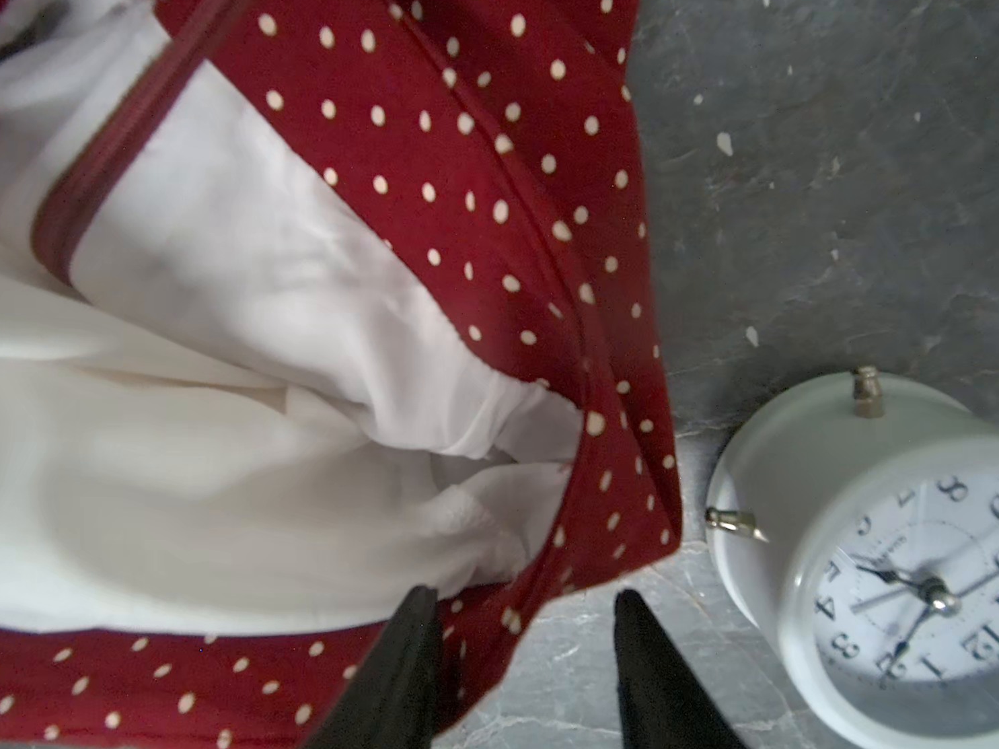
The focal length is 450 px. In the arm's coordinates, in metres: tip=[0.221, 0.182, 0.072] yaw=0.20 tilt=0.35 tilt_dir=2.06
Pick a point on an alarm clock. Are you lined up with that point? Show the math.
Alarm clock: pixel (932, 562)
Spot straight below the gripper: (533, 609)
Offset right in the picture ~ 0.098 m
Offset up in the picture ~ -0.001 m
Picture right, in the arm's axes = (cos(yaw), sin(yaw)) = (cos(0.20), sin(0.20)) = (0.980, 0.199)
Picture up, in the arm's axes = (-sin(yaw), cos(yaw)) = (-0.199, 0.980)
Move = offset right * picture right + offset up * picture up = 0.098 * (0.980, 0.199) + (-0.001) * (-0.199, 0.980) = (0.096, 0.019) m
Target = tip + move = (0.221, 0.182) + (0.096, 0.019) = (0.317, 0.201) m
Distance to move = sqrt(0.096**2 + 0.019**2) = 0.098 m
Lined up (within 0.02 m)? 0.098 >= 0.02, so no
